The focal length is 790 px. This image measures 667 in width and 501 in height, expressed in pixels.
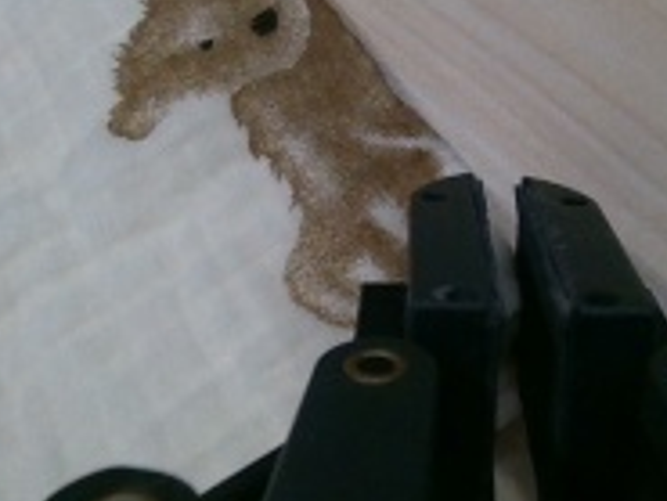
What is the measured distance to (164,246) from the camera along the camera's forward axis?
0.415 feet

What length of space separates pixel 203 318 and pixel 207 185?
22 mm

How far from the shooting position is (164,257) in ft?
0.412

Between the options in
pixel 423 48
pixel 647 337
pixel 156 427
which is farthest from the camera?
pixel 423 48

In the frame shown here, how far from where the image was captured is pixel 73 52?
14.8 cm

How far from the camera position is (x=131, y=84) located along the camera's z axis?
5.57 inches

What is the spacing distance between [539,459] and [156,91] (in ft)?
0.306

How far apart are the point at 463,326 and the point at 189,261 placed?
0.062m

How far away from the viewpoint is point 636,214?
0.115 meters

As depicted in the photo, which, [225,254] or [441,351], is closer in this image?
[441,351]

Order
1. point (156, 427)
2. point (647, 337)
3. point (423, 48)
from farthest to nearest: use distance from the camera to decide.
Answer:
point (423, 48)
point (156, 427)
point (647, 337)

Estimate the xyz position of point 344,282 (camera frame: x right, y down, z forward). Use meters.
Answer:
(0.002, 0.004, 0.101)

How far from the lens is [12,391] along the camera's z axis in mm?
122

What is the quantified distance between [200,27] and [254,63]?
0.049 ft

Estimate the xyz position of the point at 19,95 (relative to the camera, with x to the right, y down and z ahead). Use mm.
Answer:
(-56, -28, 146)

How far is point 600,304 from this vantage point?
7.0 centimetres

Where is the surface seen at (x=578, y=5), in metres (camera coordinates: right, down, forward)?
(0.044, -0.044, 0.134)

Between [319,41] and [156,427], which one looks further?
[319,41]

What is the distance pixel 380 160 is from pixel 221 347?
0.037m

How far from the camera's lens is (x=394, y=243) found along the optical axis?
0.101 metres

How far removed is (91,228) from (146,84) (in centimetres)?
2.8

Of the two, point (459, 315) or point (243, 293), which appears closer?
point (459, 315)

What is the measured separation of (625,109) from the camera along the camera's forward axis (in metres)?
0.123
